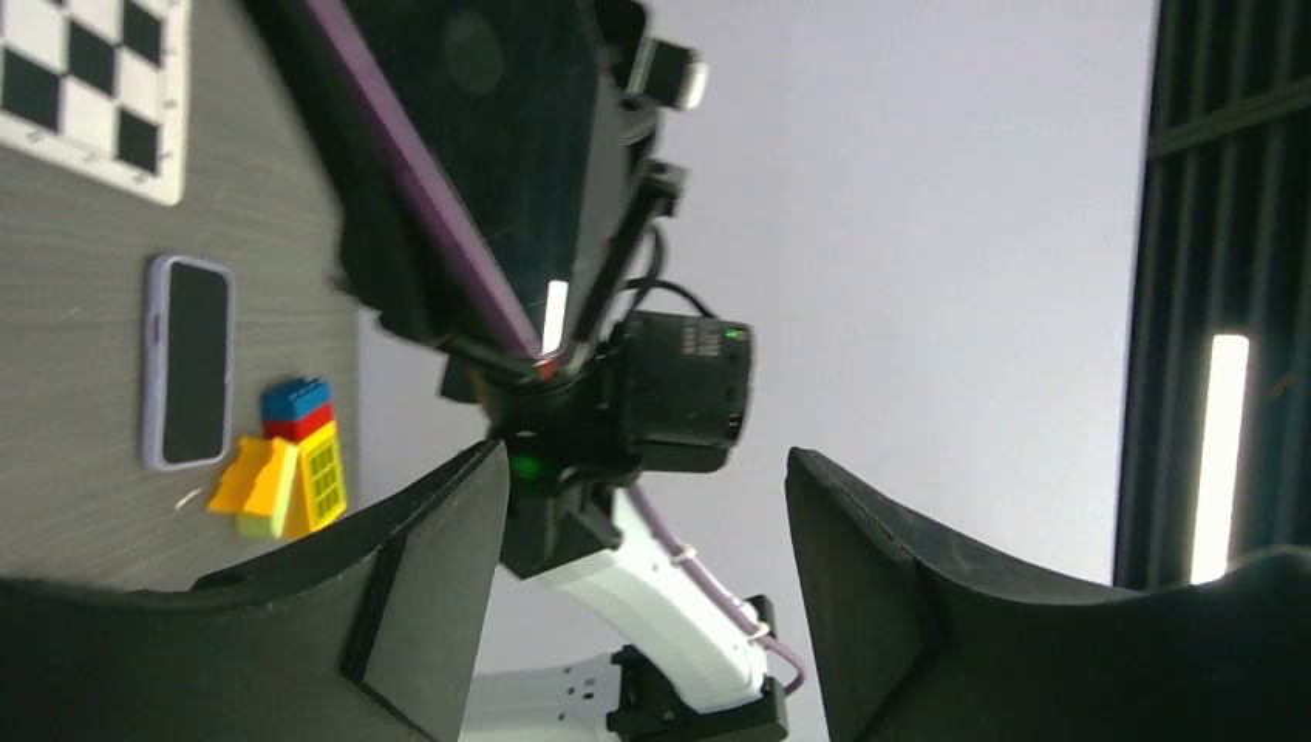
(1) Compute the real length of the phone at (189,285). (Unit: metres) Digits only.
Solution: 0.154
